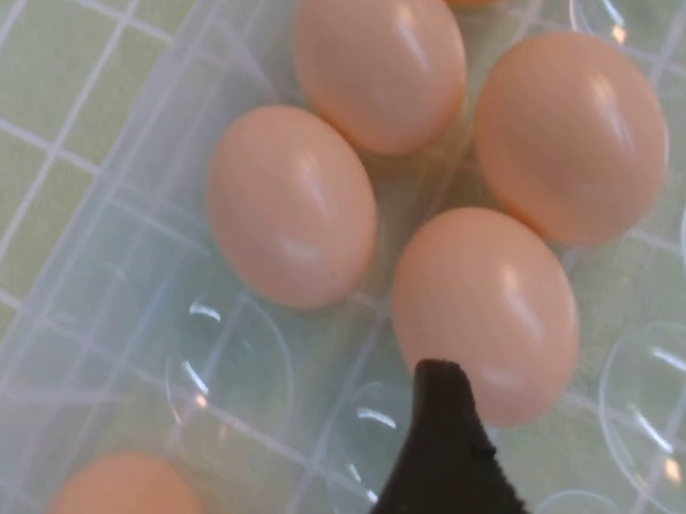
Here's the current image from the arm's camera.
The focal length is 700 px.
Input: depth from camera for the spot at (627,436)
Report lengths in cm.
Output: 18.7 cm
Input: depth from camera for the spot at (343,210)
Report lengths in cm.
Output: 16.6 cm
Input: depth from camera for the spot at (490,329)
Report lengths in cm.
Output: 15.2 cm
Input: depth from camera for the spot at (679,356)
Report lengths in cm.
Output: 18.8 cm
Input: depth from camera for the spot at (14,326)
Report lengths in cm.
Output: 22.2 cm
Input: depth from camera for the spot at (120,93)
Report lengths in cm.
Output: 22.7 cm
